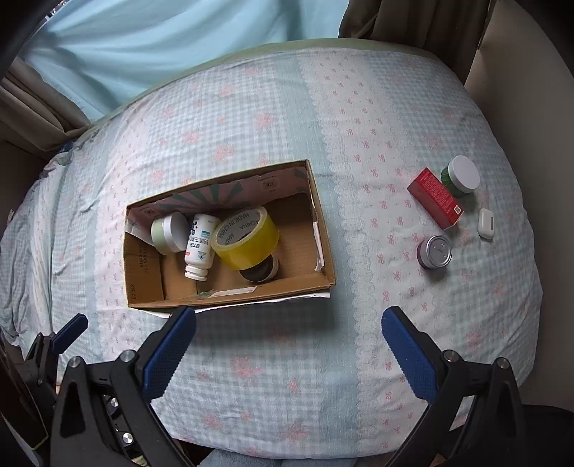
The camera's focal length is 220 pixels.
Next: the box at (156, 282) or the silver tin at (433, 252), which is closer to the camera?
The silver tin sits closer.
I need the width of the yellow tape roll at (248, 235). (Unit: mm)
It measures about 87 millimetres.
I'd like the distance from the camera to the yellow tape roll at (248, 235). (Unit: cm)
Roughly 28.2 centimetres.
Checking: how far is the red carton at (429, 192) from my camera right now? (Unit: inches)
I'd estimate 11.8 inches.
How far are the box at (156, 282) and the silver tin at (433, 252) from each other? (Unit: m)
Best guess: 0.474 metres.
